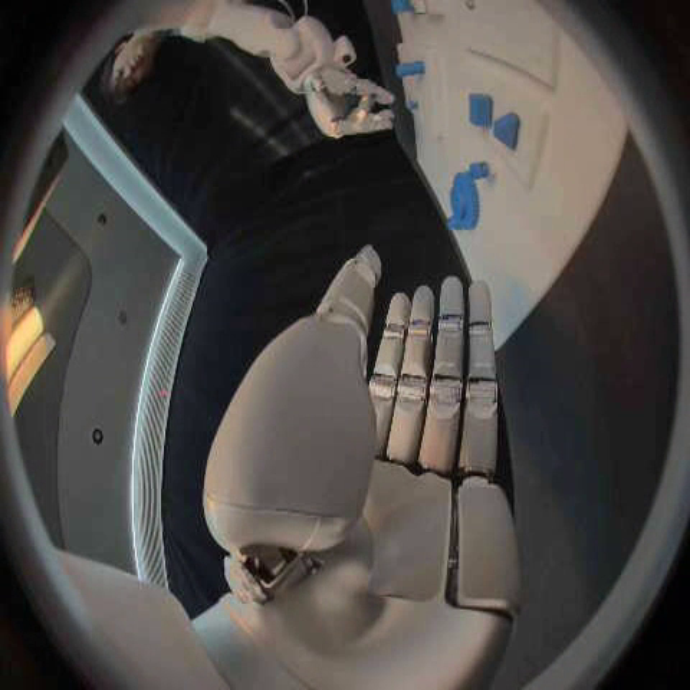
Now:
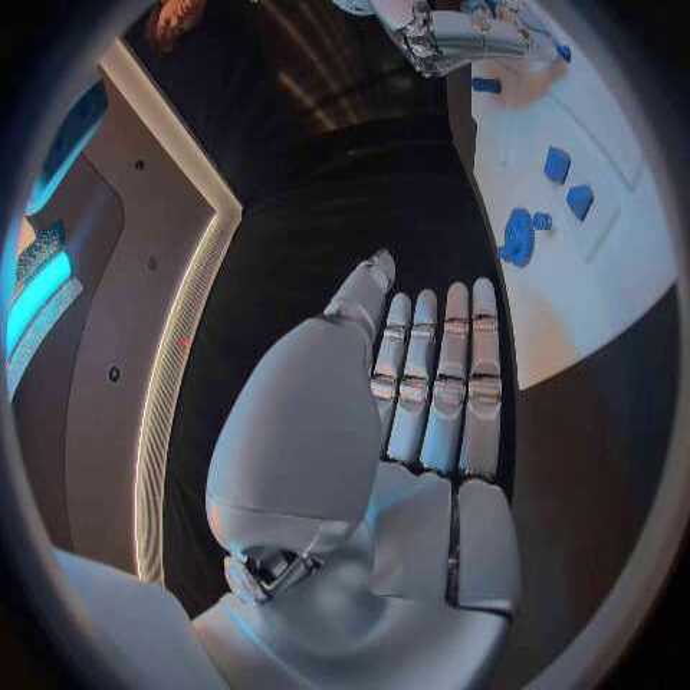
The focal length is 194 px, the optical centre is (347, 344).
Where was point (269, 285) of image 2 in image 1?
[240, 319]
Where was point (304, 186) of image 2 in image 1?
[264, 215]
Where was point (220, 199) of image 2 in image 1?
[184, 242]
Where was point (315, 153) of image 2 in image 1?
[271, 181]
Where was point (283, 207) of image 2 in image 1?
[246, 240]
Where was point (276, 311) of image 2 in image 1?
[249, 343]
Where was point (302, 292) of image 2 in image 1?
[272, 319]
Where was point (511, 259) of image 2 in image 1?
[461, 226]
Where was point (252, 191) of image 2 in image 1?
[214, 230]
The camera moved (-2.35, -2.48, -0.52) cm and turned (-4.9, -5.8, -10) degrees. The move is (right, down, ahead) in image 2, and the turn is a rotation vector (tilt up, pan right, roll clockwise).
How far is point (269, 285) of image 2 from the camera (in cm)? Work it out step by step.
Match in image 1: (240, 319)
Lens distortion: too large to triangulate
Depth ≈ 107.4 cm
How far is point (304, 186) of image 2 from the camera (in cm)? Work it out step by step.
Match in image 1: (264, 215)
Lens distortion: too large to triangulate
Depth ≈ 122.2 cm
